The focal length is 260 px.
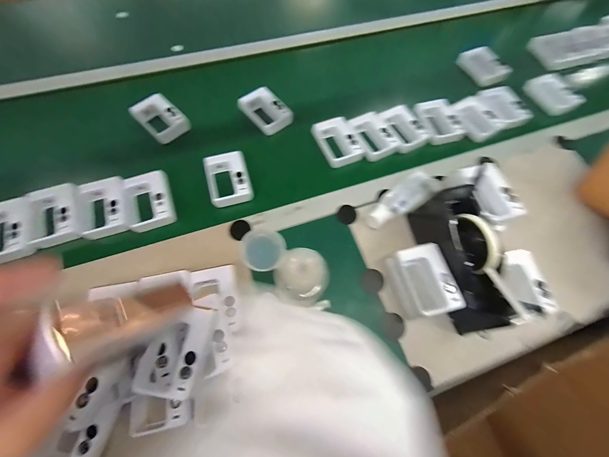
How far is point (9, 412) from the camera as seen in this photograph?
0.366ft

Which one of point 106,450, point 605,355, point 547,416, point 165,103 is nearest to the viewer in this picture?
point 106,450

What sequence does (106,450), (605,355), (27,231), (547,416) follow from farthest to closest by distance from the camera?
1. (547,416)
2. (605,355)
3. (27,231)
4. (106,450)

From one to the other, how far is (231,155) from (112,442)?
0.436m

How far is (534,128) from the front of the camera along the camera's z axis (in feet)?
1.911

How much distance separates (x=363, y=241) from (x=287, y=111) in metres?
0.306

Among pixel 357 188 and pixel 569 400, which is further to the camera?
pixel 569 400

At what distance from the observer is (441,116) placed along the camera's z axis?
1.746 ft

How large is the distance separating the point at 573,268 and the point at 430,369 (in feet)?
1.050

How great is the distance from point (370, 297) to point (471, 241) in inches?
6.47

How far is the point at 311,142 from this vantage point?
57.2cm

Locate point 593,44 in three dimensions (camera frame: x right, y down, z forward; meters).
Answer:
(0.762, -0.484, 0.672)

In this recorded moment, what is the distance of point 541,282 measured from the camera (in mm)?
394

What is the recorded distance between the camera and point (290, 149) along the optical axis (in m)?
0.554

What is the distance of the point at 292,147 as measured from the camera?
55.4 centimetres

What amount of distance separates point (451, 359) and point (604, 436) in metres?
0.602

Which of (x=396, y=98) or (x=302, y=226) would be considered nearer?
(x=302, y=226)

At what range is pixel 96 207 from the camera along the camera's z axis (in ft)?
1.473

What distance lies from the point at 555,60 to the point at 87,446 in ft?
3.840

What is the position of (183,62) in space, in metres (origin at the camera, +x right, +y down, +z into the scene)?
(-0.289, -0.398, 0.616)

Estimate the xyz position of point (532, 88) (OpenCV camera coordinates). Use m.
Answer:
(0.524, -0.322, 0.587)

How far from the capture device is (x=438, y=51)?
24.73 inches
